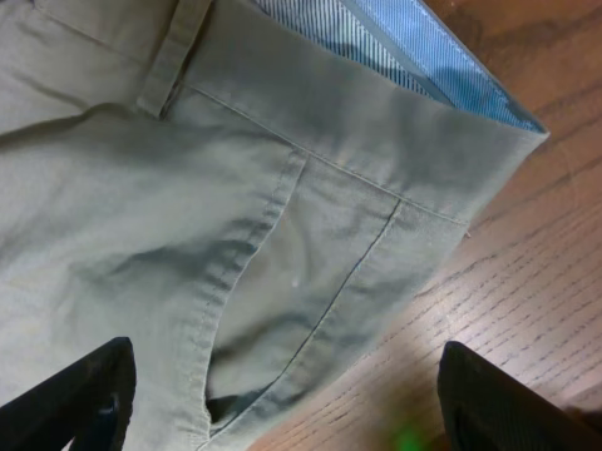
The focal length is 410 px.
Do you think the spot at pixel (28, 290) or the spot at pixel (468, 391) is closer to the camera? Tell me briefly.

The spot at pixel (468, 391) is the nearer one.

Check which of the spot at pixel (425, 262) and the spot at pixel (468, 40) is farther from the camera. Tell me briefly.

Looks like the spot at pixel (425, 262).

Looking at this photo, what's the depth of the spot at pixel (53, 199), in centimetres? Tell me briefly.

17.8 centimeters or so.

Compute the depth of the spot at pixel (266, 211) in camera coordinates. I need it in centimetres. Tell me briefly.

Close to 17.6 centimeters.

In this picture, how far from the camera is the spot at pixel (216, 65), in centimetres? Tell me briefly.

15.8 centimeters, roughly.

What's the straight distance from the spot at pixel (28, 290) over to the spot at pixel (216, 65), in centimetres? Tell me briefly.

The distance is about 14.2 centimeters.

